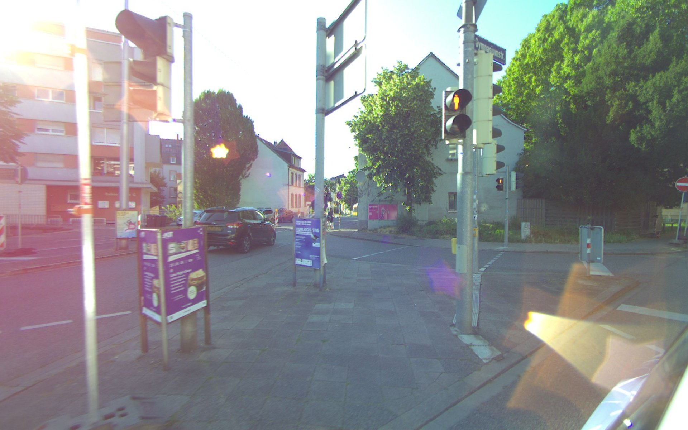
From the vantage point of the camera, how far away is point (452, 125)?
4053 mm

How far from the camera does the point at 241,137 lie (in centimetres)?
4325

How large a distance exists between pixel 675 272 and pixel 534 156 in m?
14.6

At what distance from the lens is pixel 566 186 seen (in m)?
19.4

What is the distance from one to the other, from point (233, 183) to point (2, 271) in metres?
38.4

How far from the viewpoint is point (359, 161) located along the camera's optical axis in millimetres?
24813

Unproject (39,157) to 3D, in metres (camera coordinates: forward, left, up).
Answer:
(30.74, 25.87, 4.44)

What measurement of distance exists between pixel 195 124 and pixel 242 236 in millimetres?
8805

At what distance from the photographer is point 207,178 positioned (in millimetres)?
43406

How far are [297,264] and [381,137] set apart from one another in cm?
1193

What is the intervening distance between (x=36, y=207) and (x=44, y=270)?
91.6 feet

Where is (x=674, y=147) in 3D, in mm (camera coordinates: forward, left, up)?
(16416, -15468, 2835)

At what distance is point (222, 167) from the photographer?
44.0 m

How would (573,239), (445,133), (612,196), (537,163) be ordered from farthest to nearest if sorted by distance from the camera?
(537,163) → (612,196) → (573,239) → (445,133)

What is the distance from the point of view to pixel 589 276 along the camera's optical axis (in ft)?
24.6

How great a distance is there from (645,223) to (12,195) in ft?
144

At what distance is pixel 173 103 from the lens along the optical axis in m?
3.67

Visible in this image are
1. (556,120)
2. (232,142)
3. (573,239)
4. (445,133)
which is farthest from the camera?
(232,142)

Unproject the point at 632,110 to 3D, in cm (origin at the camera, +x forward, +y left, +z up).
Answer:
(1730, -1427, 468)

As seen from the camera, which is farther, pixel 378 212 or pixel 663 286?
pixel 378 212

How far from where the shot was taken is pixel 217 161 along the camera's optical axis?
43825mm

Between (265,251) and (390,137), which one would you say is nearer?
(265,251)

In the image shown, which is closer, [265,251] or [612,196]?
[265,251]
